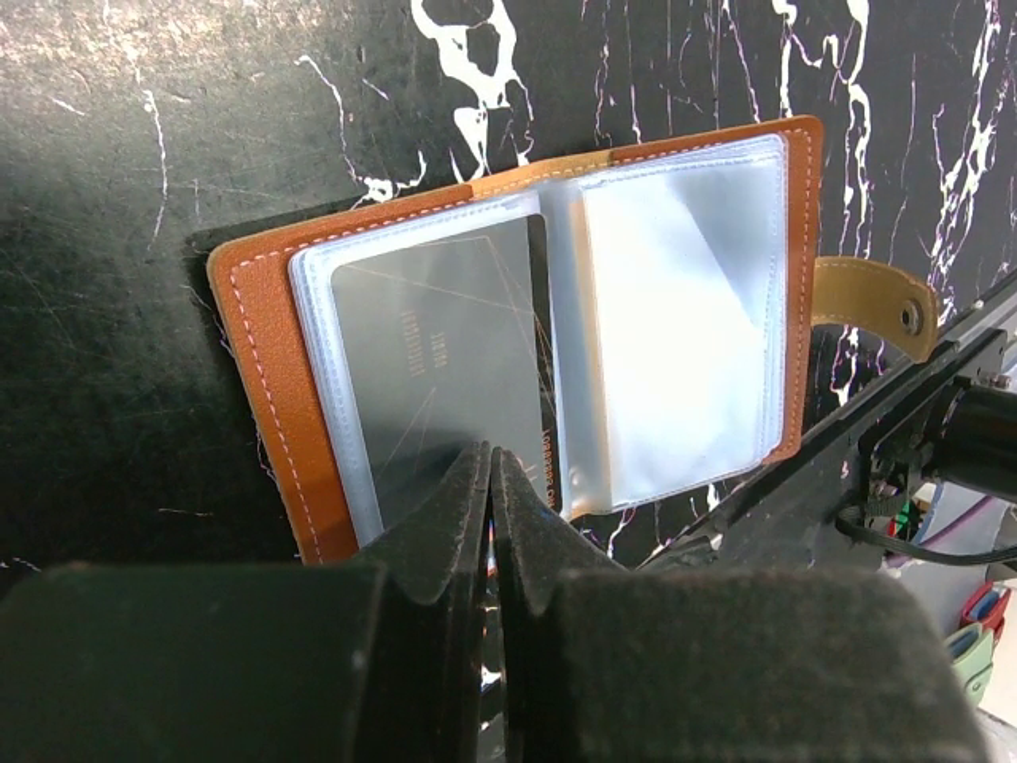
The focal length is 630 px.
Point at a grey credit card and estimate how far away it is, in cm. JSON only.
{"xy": [442, 318], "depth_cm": 13.5}
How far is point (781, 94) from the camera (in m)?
0.207
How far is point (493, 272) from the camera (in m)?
0.140
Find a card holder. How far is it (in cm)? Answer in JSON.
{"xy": [598, 202], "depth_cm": 14.5}
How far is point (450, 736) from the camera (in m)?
0.065
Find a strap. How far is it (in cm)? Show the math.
Location: (870, 294)
Edge pixels: (866, 330), (888, 265)
Size in the image = √((888 - 866)² + (330 - 265)²) = 69 px
Physical size ≈ 1.9 cm
Depth = focal length × physical size / size in the image = 630 × 1.9 / 69 = 17.3 cm
